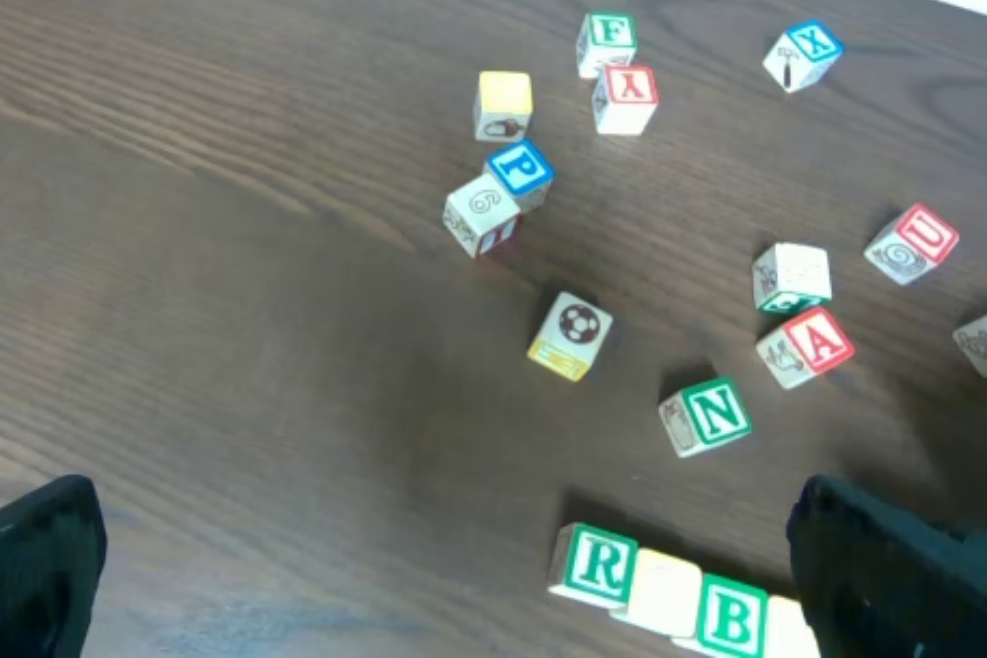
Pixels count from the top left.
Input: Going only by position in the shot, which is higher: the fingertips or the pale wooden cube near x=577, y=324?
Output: The pale wooden cube near x=577, y=324
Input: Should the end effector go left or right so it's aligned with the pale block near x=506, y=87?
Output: right
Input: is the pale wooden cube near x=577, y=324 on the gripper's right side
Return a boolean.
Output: True
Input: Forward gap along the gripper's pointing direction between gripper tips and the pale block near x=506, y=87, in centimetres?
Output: 35.4
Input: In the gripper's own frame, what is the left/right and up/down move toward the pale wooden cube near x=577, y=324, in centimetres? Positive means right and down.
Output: 6.9, 10.9
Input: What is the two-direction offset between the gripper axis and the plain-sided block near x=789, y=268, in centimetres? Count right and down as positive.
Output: 19.0, 9.5
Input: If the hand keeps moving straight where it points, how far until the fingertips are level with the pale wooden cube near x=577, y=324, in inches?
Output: 9.3
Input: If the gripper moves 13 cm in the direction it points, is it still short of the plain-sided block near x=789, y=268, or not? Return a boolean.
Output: True
